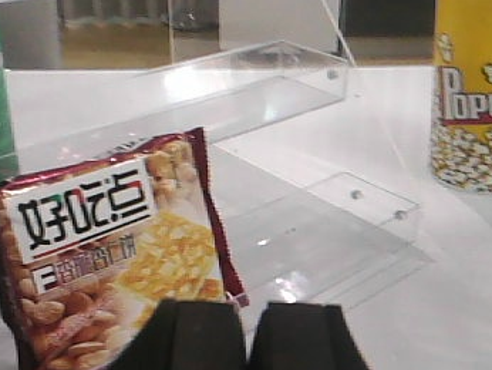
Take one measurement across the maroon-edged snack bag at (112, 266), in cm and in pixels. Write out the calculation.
True span ≈ 13.9 cm
Opposite edges: (1, 301), (224, 232)
Span in the image = √((224 − 1)² + (301 − 232)²) = 233 px
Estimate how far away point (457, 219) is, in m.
0.581
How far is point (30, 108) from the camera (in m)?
0.797
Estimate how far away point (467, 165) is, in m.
0.612
